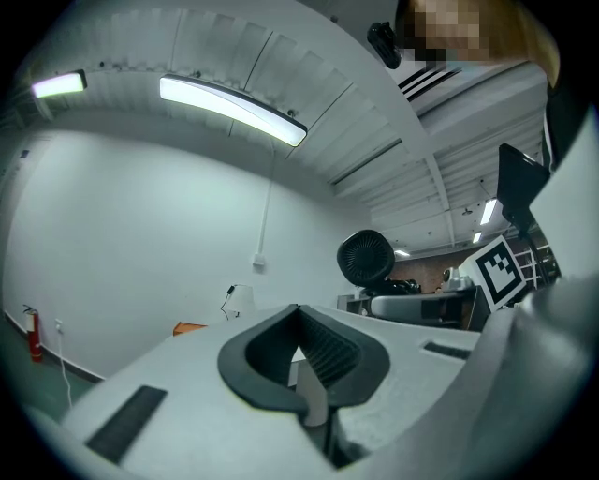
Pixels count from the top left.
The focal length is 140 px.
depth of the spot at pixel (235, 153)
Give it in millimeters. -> Its depth is about 1269 mm.
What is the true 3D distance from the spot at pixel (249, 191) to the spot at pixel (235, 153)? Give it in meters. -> roughly 0.475 m
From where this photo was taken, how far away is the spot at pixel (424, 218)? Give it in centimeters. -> About 234.3 cm from the camera.
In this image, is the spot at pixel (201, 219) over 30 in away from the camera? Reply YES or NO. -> YES
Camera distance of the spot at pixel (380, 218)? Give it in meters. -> 2.996 m, roughly.
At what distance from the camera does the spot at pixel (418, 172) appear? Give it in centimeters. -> 154.8 cm, roughly.
